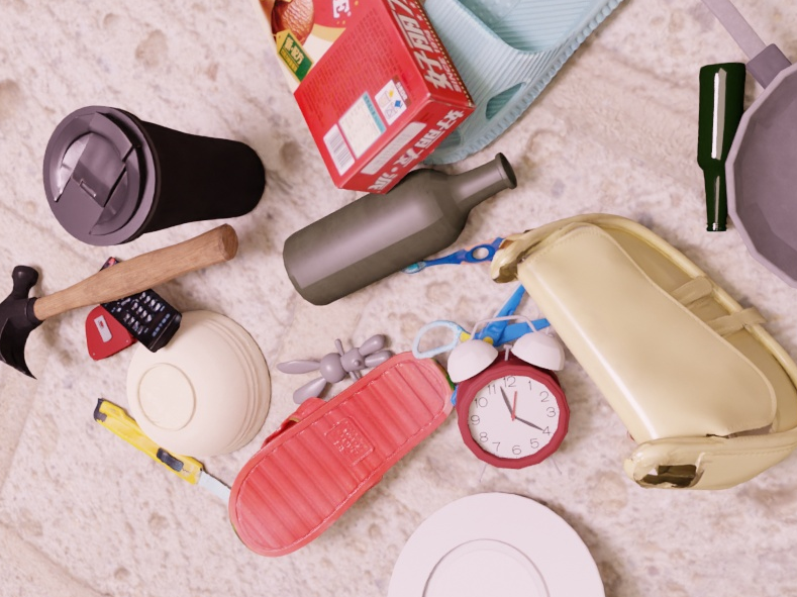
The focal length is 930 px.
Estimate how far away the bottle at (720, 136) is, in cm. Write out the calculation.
Edges: (722, 63), (717, 231)
Physical span parallel to the image plane ≈ 12.6 cm
Span in pixels = √((722 - 717)² + (231 - 63)²) = 168 px
Distance = focal length · physical span / span in pixels = 930 · 12.6 / 168 = 69.8 cm
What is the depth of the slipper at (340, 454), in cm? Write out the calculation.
Edges: (239, 539), (432, 360)
Physical span parallel to the image plane ≈ 24.4 cm
Span in pixels = √((432 - 239)² + (539 - 360)²) = 263 px
Distance = focal length · physical span / span in pixels = 930 · 24.4 / 263 = 86.3 cm
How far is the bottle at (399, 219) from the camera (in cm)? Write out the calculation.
Edges: (289, 278), (512, 170)
Physical span parallel to the image plane ≈ 21.2 cm
Span in pixels = √((512 - 289)² + (278 - 170)²) = 248 px
Distance = focal length · physical span / span in pixels = 930 · 21.2 / 248 = 79.5 cm
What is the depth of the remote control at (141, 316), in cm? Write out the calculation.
Edges: (116, 300), (164, 346)
Physical span parallel to the image plane ≈ 6.6 cm
Span in pixels = √((164 - 116)² + (346 - 300)²) = 66 px
Distance = focal length · physical span / span in pixels = 930 · 6.6 / 66 = 93.0 cm
